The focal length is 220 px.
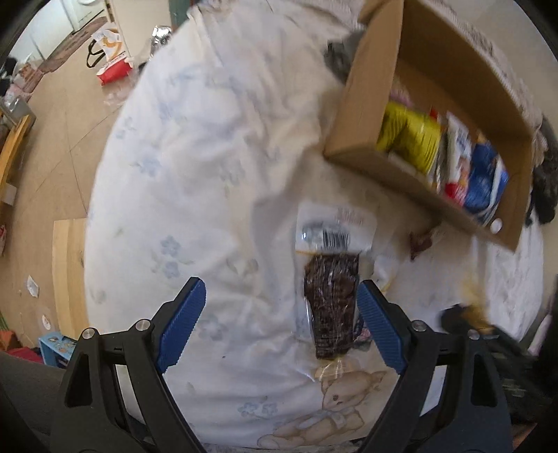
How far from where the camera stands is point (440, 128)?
0.155m

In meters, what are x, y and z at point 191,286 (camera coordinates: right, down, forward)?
(-0.043, 0.031, 0.095)

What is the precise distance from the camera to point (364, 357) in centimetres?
16.3

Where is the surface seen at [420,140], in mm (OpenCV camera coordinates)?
(112, -66, 135)

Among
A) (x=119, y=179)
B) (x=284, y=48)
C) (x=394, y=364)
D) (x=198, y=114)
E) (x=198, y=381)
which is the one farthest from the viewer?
(x=284, y=48)

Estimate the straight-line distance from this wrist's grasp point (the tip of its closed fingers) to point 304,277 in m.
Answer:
0.043

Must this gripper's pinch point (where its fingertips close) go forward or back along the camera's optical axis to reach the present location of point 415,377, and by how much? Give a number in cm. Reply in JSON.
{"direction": "back", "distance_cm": 8.8}

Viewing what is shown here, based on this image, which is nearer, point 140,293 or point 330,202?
point 140,293

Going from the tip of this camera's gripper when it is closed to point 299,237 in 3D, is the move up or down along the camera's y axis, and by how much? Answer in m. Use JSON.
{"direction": "up", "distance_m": 0.024}

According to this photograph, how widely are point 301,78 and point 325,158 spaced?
11.2 cm

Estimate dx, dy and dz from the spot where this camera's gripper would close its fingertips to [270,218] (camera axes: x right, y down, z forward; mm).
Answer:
(-8, -39, 38)

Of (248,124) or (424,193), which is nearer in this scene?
(424,193)

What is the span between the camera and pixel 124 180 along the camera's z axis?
151mm

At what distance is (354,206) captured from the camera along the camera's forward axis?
0.624 feet

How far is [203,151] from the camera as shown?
166mm

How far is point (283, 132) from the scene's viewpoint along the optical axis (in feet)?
0.623

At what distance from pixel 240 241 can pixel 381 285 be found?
0.448 feet

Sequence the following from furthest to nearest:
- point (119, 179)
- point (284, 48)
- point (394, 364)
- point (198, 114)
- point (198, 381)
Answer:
point (284, 48)
point (198, 114)
point (119, 179)
point (198, 381)
point (394, 364)

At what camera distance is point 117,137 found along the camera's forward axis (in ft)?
0.529

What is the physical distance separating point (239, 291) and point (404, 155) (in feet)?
0.564

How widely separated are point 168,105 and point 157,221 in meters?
0.121

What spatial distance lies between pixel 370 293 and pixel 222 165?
14.2 centimetres

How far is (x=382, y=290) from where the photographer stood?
182 mm

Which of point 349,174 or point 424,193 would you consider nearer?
point 424,193

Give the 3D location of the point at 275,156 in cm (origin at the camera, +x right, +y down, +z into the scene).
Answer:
(-0.4, -5.7, 17.8)

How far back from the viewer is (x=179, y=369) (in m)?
0.129

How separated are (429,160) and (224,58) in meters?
0.243
